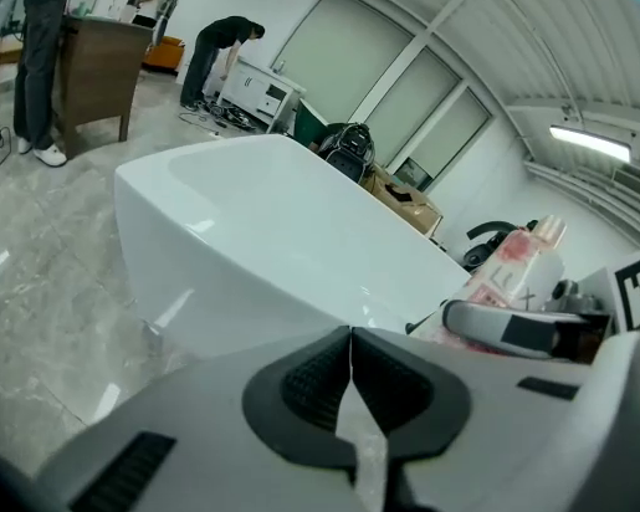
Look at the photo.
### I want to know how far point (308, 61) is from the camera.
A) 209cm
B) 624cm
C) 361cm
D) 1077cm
A

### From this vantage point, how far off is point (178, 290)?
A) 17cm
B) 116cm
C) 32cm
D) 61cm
C

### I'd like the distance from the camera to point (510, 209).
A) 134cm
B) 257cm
B

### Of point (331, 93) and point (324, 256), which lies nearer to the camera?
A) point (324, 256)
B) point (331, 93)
A

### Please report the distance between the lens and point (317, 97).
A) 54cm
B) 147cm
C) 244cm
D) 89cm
C

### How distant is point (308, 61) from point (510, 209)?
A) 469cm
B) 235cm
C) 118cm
A

